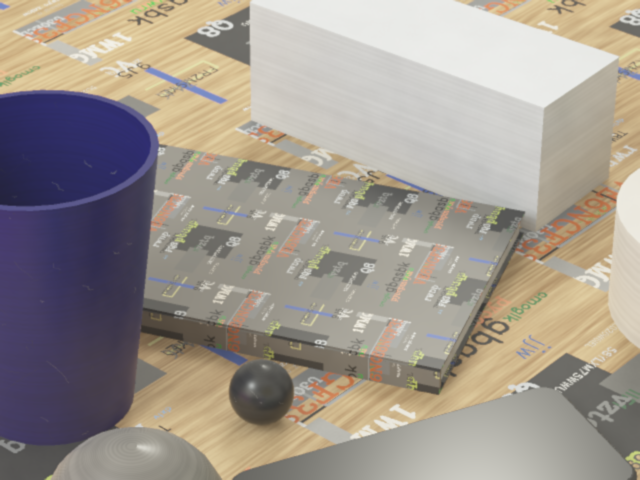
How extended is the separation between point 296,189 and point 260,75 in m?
0.086

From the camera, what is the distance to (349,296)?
92.9 cm

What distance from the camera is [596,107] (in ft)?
3.290

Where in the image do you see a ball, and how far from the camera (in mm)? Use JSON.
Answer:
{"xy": [261, 392], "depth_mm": 856}

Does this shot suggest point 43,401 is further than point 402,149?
No

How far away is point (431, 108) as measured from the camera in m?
1.004

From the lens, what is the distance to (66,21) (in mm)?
1173

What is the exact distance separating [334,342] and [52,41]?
0.325 m

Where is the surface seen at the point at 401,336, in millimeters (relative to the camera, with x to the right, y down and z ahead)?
(33, 39, 904)

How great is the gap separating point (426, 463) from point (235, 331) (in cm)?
11.3

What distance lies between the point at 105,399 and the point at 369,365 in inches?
4.32

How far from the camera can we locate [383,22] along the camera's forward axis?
1.032 meters

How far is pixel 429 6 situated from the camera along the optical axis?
1.046 metres

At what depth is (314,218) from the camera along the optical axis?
98.2cm

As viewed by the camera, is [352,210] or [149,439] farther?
[352,210]

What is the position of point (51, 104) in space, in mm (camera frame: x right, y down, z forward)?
(-104, -53, 865)

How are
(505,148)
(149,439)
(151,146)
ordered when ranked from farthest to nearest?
1. (505,148)
2. (151,146)
3. (149,439)

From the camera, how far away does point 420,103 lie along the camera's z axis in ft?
3.305
